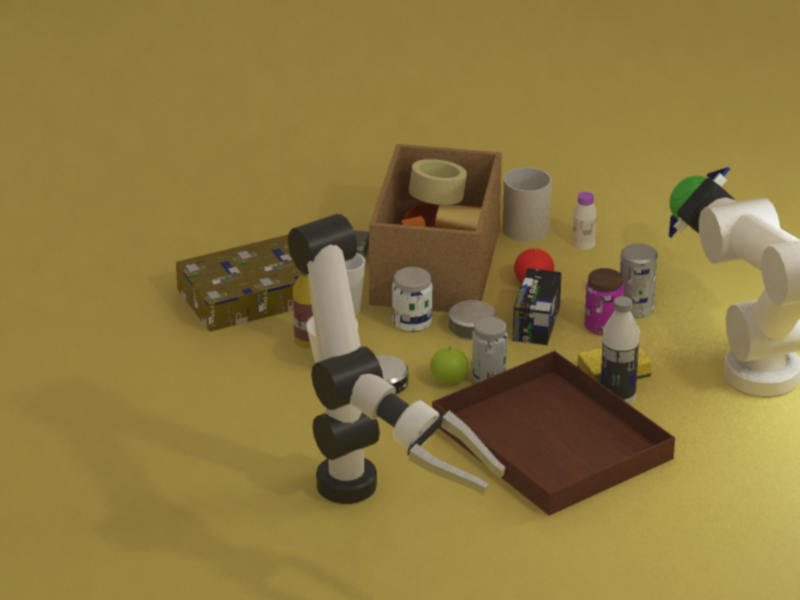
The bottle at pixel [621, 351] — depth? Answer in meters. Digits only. 4.27
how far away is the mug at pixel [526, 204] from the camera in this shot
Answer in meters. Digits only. 4.75
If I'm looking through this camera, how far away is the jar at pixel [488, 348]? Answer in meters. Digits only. 4.34
